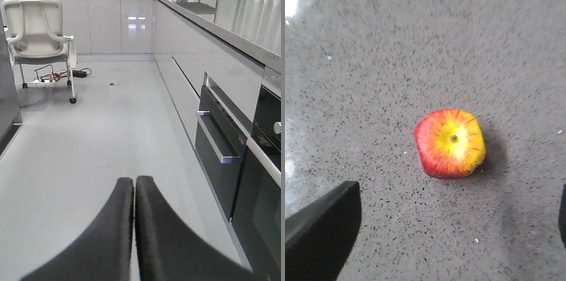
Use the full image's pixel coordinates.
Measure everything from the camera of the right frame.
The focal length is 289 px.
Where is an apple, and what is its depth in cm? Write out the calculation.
Location: (450, 143)
Opposite edges: (442, 109), (459, 177)
Span in the image = sqrt((459 - 442)^2 + (177 - 109)^2) = 70 px
True span ≈ 6.3 cm
Depth = focal length * true span / span in the image = 289 * 6.3 / 70 = 26.0 cm
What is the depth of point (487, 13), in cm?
37.3
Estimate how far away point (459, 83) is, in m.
0.339
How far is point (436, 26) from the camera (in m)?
0.358
